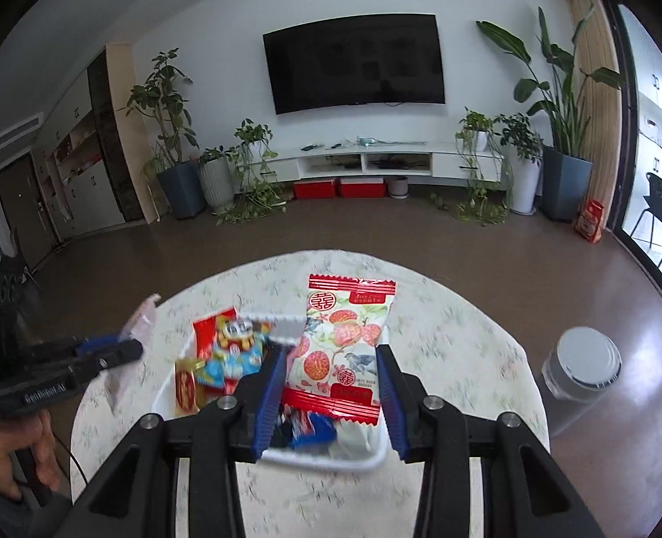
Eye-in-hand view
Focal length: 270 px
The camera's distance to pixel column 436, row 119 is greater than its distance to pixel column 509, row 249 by 0.4 m.
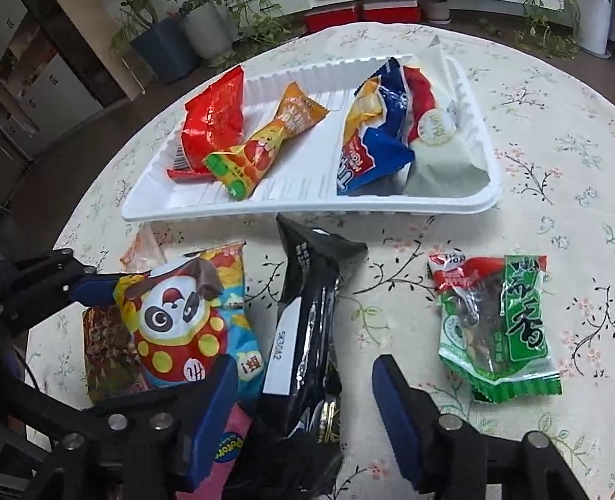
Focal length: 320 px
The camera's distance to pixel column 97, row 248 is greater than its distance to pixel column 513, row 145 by 0.1 m.
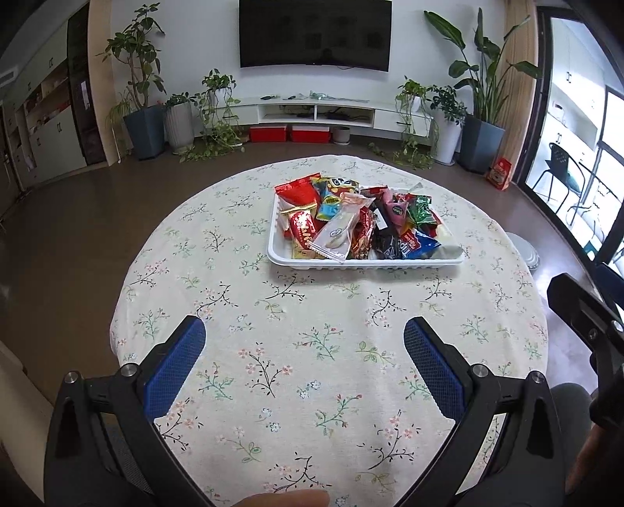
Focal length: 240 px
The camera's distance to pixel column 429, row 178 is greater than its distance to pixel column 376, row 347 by 1.4 m.
